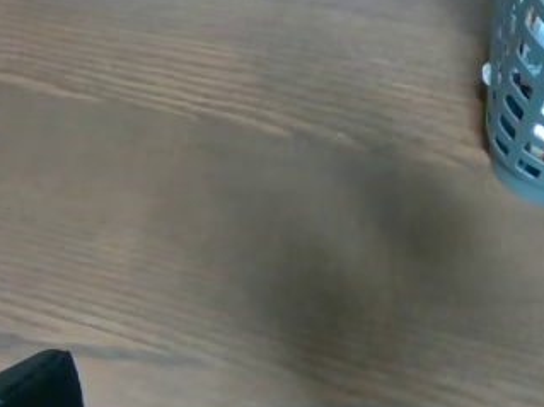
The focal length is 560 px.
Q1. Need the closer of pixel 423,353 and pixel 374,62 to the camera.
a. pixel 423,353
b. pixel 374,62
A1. a. pixel 423,353

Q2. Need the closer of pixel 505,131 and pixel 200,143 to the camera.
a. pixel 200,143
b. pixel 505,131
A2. b. pixel 505,131

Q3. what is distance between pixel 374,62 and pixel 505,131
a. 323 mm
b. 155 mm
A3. b. 155 mm

